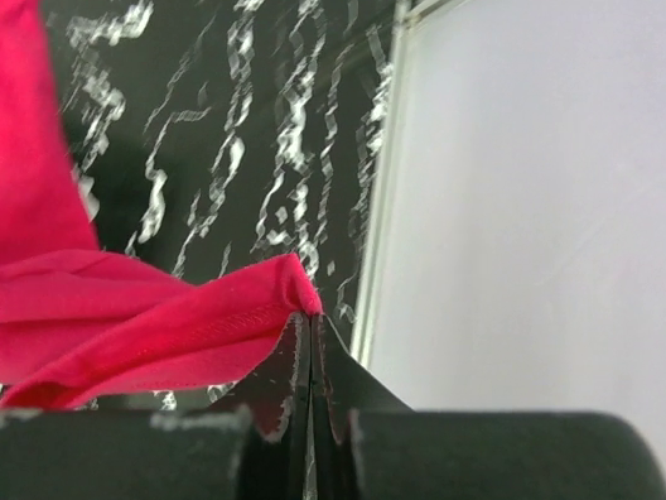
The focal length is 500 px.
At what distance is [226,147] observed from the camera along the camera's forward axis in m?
0.411

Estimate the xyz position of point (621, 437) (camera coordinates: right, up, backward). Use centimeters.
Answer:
(1.9, -1.3, -3.3)

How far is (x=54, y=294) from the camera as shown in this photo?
251mm

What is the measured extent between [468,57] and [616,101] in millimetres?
179

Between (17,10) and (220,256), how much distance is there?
217 mm

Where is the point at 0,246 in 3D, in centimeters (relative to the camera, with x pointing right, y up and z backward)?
(-20.1, 0.2, -28.9)

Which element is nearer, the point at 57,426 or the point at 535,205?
the point at 57,426

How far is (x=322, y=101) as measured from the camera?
473 mm

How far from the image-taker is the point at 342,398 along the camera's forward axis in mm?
84

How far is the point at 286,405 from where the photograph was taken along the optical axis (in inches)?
3.14

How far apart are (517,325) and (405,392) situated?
135 millimetres

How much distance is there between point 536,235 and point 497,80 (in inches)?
6.56

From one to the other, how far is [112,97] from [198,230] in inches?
4.58

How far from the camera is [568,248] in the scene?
38.6 cm

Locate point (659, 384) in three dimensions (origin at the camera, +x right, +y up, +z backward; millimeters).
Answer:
(207, -85, -316)

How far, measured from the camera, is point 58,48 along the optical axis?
34.2cm

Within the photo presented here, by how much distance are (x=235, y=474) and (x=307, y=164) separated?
0.434m

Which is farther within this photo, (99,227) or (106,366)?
(99,227)

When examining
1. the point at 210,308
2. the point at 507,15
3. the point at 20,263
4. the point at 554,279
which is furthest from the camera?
the point at 507,15

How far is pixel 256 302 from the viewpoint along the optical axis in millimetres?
163

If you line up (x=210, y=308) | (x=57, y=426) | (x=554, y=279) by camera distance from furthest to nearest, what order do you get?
1. (x=554, y=279)
2. (x=210, y=308)
3. (x=57, y=426)

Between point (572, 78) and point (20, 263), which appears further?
point (572, 78)

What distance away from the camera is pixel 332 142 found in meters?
0.476
